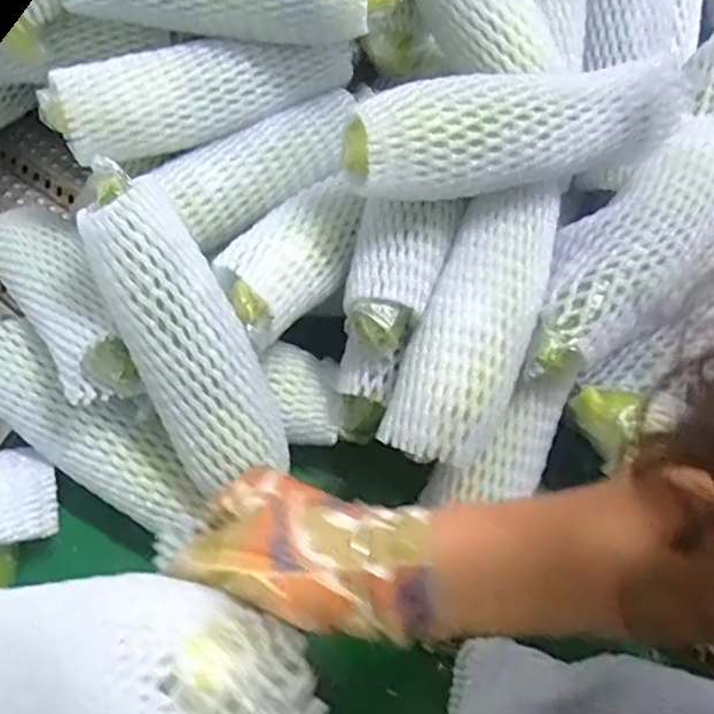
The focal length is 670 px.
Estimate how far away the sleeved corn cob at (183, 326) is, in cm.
41.2
